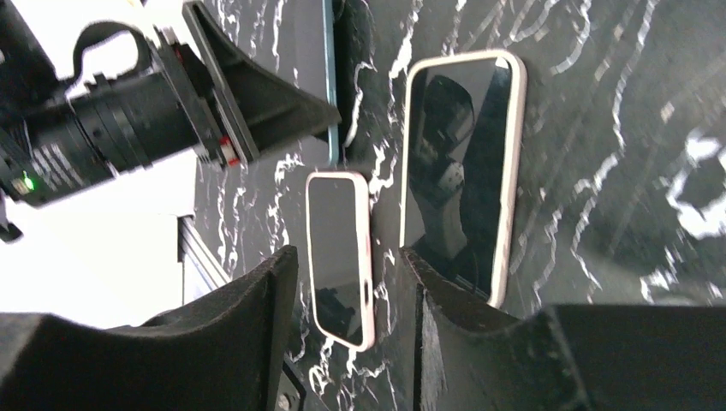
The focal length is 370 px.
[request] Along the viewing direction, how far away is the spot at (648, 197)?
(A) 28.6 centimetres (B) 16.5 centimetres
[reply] B
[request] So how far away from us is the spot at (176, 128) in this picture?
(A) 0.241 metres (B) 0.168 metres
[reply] A
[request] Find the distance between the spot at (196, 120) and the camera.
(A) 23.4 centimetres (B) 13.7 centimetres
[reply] A
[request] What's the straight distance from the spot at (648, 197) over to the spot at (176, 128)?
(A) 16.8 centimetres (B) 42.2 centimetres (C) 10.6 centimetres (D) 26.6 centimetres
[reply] D
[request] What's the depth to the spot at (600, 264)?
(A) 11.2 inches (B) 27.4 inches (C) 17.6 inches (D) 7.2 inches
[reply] D
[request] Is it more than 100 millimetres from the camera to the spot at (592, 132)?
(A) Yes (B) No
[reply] A
